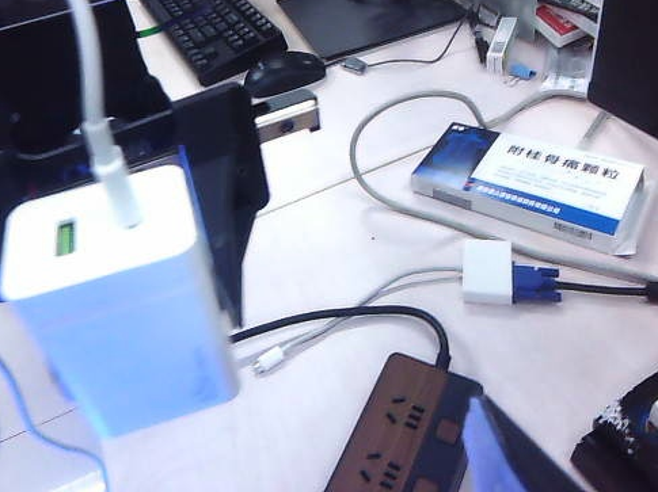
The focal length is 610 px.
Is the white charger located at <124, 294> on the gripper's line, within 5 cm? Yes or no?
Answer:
Yes.
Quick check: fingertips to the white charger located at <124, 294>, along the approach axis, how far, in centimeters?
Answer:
4
